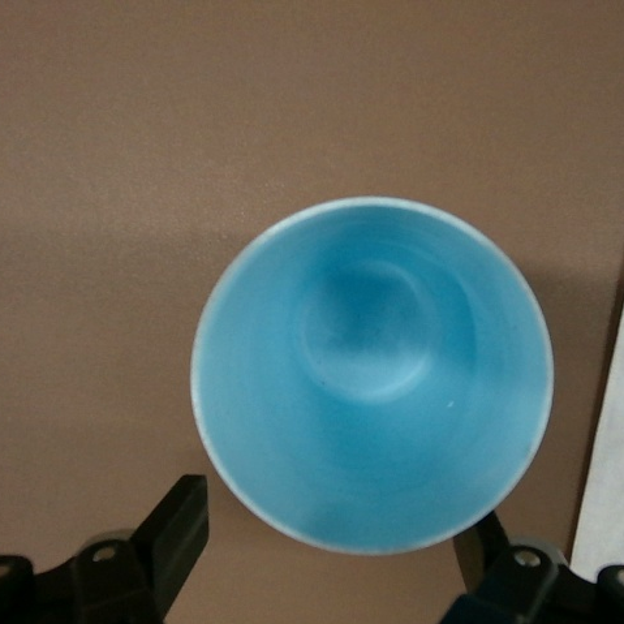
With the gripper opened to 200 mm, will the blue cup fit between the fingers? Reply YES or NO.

YES

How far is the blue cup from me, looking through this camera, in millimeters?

~189 mm

